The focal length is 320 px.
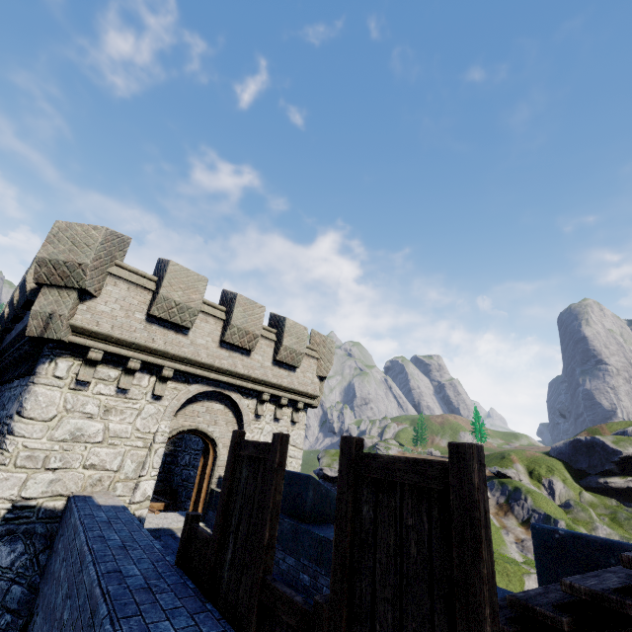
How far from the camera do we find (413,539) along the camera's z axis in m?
1.92

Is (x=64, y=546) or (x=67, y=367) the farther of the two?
(x=67, y=367)

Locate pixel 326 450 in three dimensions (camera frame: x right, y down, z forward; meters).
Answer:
(1.99, 25.89, 60.69)

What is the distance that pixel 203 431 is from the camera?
1091 centimetres

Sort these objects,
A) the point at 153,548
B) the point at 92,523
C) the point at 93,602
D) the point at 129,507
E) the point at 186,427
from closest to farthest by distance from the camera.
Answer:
1. the point at 93,602
2. the point at 153,548
3. the point at 92,523
4. the point at 129,507
5. the point at 186,427

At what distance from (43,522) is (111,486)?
141 centimetres

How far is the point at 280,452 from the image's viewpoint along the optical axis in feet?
10.6

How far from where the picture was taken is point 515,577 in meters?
27.1

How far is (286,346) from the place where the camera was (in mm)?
12891

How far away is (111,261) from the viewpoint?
8.94 m

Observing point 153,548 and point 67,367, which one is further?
point 67,367

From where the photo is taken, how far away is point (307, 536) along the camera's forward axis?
21.7ft

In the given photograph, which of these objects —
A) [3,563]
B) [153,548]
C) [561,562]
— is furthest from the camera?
[3,563]

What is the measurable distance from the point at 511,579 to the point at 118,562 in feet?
117

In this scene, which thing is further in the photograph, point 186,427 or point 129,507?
point 186,427

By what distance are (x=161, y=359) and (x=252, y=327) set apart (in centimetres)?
326

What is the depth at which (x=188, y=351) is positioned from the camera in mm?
10234

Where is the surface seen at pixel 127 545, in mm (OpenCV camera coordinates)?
(-2772, 3383, 4656)

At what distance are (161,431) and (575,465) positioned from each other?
75.6 m

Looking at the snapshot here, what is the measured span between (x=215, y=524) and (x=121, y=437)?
6.72m

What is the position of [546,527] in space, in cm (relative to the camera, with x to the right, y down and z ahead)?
(289, 266, 396)

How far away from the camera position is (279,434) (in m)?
3.29

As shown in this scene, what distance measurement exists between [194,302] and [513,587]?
35.1 meters
